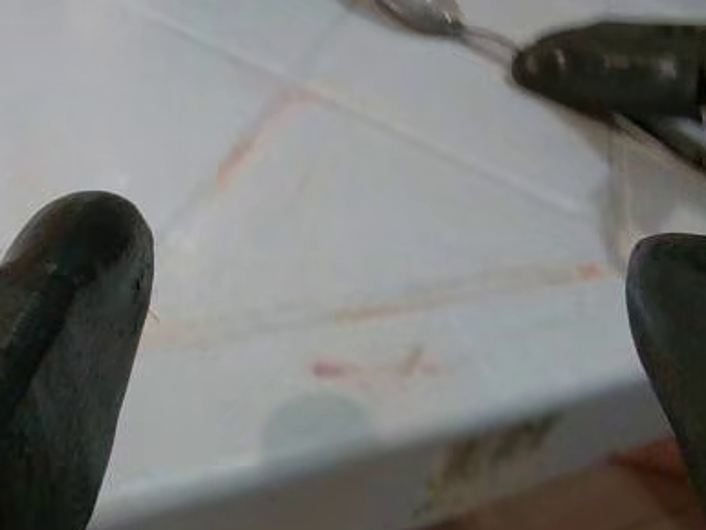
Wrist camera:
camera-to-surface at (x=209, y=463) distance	13 centimeters.
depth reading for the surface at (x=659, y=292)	10 centimeters.
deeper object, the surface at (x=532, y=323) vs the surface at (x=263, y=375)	The surface at (x=532, y=323).
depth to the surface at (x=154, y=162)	18 centimeters.
